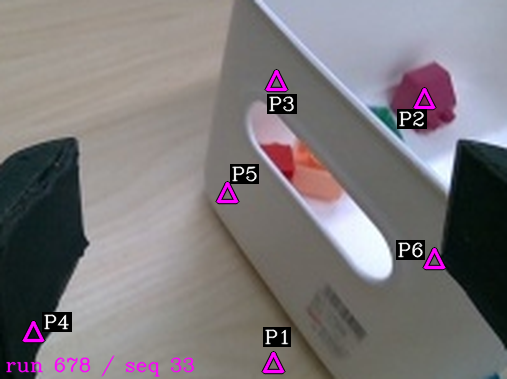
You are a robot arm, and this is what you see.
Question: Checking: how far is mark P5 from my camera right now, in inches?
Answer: 10.9

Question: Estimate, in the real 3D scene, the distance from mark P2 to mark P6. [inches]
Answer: 8.7

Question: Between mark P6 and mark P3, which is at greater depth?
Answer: mark P3

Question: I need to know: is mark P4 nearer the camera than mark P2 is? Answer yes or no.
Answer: Yes

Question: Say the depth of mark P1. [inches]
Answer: 10.7

